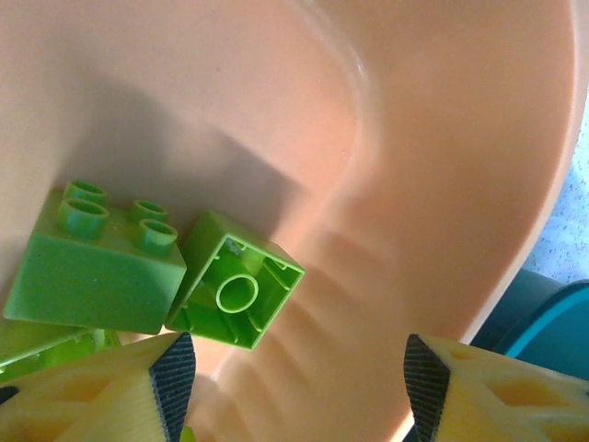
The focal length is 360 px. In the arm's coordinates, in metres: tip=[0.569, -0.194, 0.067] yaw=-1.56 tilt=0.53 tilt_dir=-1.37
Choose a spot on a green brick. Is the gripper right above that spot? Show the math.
Green brick: pixel (33, 347)
Where the gripper would land: (263, 307)
Error right in the picture ~ -0.059 m
Error up in the picture ~ 0.009 m (as if seen from straight overhead; perspective puts the point's pixel below the landing spot)
Picture right, in the arm's axes = (cos(yaw), sin(yaw)) = (cos(-1.56), sin(-1.56)) = (0.011, -1.000)
Picture up, in the arm's axes = (-sin(yaw), cos(yaw)) = (1.000, 0.011)
Move = error right * picture right + error up * picture up = -0.059 * (0.011, -1.000) + 0.009 * (1.000, 0.011) = (0.008, 0.059) m
New position = tip + move = (0.569, -0.194) + (0.008, 0.059) = (0.577, -0.135) m
Length of the move = sqrt(0.008**2 + 0.059**2) = 0.060 m
Lined up (within 0.02 m)? 0.060 >= 0.02, so no
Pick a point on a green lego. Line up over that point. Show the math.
Green lego: pixel (103, 266)
Where the gripper would land: (263, 307)
Error right in the picture ~ -0.040 m
Error up in the picture ~ 0.029 m
Picture right, in the arm's axes = (cos(yaw), sin(yaw)) = (cos(-1.56), sin(-1.56)) = (0.011, -1.000)
Picture up, in the arm's axes = (-sin(yaw), cos(yaw)) = (1.000, 0.011)
Move = error right * picture right + error up * picture up = -0.040 * (0.011, -1.000) + 0.029 * (1.000, 0.011) = (0.029, 0.040) m
New position = tip + move = (0.569, -0.194) + (0.029, 0.040) = (0.598, -0.154) m
Length of the move = sqrt(0.029**2 + 0.040**2) = 0.049 m
Lined up already (within 0.02 m)? 0.049 >= 0.02, so no
